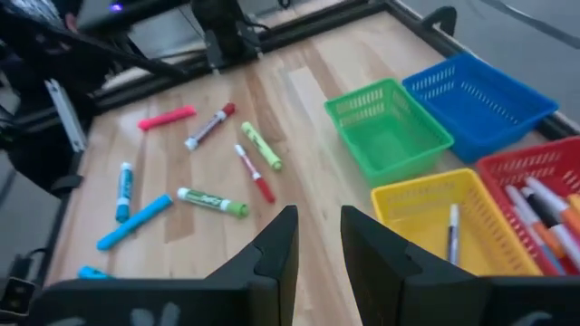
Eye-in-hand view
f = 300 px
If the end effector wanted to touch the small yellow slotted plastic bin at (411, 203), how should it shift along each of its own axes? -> right 13.2 cm / down 10.9 cm / forward 21.5 cm
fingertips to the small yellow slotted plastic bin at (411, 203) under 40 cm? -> yes
